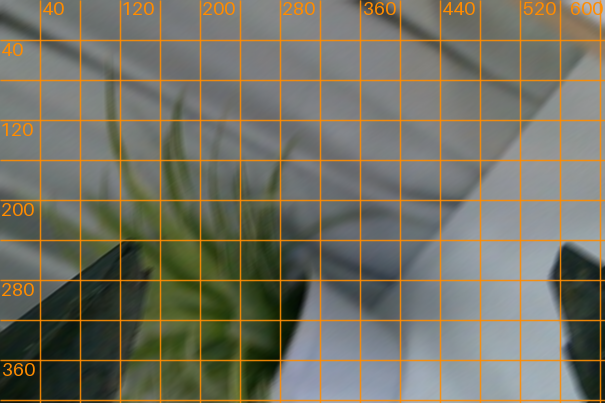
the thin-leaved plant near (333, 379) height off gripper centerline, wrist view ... down by 36.7 centimeters
